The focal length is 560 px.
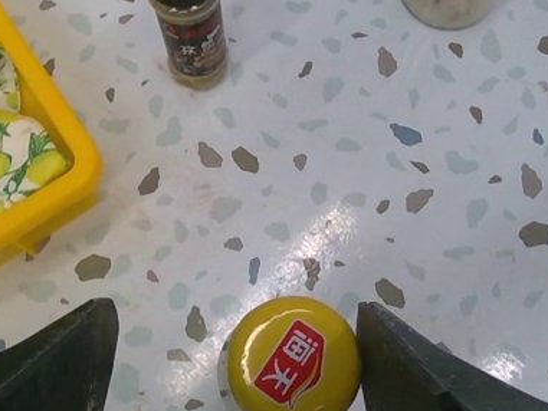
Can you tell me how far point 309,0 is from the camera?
0.39 m

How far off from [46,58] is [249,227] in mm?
179

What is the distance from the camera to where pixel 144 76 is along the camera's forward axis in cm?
37.0

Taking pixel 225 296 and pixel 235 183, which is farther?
pixel 235 183

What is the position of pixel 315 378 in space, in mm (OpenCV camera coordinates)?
(10, 40, 129)

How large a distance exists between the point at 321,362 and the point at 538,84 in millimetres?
316

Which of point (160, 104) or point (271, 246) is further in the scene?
point (160, 104)

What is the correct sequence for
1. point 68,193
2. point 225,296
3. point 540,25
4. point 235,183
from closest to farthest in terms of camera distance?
1. point 68,193
2. point 225,296
3. point 235,183
4. point 540,25

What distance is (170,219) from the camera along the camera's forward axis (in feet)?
1.11

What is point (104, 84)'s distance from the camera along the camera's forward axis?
1.206ft

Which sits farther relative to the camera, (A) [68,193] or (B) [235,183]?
(B) [235,183]

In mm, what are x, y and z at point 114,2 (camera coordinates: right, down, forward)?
(-110, -140, 388)

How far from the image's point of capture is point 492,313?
32.5cm

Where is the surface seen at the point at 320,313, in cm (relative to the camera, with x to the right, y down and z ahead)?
(1.1, 2.6, 13.5)

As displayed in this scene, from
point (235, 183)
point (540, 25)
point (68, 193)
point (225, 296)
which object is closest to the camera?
point (68, 193)

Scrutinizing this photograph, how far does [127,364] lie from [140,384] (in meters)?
0.01

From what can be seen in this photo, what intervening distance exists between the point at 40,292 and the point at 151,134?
0.12 m

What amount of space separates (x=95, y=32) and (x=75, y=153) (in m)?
0.13

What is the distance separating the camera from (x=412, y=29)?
0.39 meters

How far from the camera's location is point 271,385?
0.421 ft

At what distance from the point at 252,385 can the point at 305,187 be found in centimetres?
22.6

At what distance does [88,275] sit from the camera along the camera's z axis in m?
0.33

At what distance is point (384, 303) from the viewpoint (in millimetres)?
326
